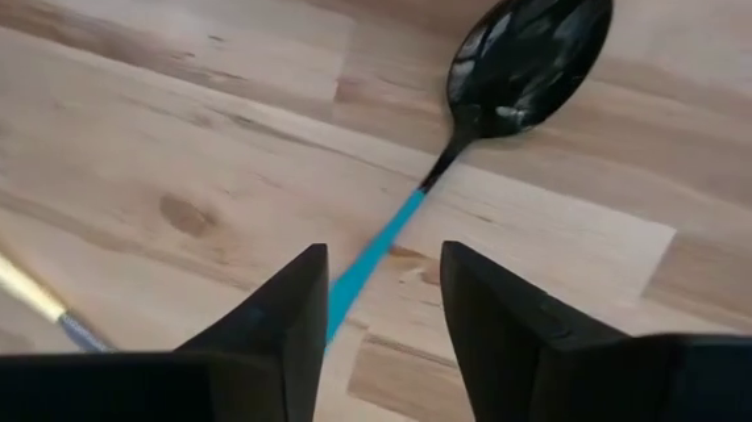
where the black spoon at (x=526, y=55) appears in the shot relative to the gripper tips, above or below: Above.
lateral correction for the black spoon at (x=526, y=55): Right.
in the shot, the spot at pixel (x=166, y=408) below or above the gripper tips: Below.
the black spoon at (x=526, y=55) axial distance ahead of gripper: 1.9 inches.
